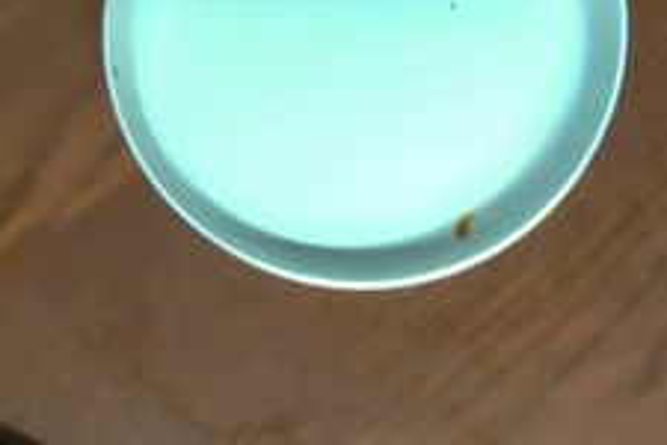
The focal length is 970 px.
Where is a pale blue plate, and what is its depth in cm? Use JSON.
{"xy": [369, 25], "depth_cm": 36.8}
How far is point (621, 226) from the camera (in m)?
0.358
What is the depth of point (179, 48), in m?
0.370
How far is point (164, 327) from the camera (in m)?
0.376
